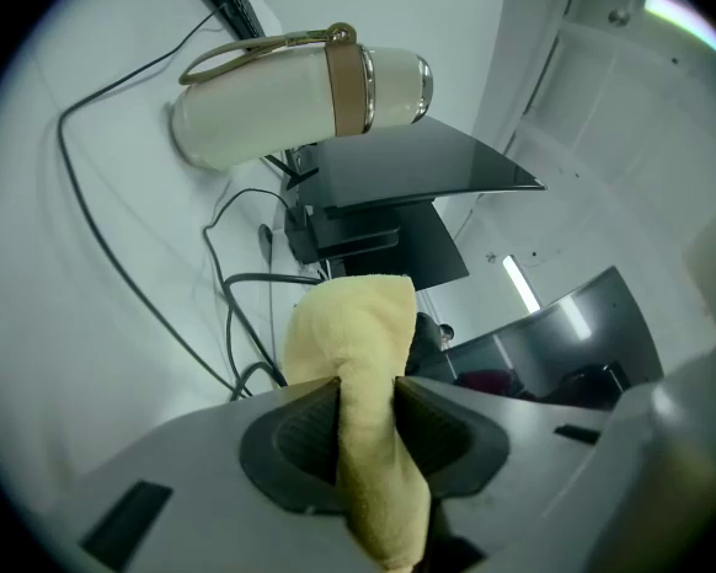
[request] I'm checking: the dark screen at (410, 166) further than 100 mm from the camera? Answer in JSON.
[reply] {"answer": true}
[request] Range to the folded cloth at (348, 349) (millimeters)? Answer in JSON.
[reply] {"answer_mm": 97}
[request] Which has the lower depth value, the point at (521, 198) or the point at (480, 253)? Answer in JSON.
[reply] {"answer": "point at (521, 198)"}
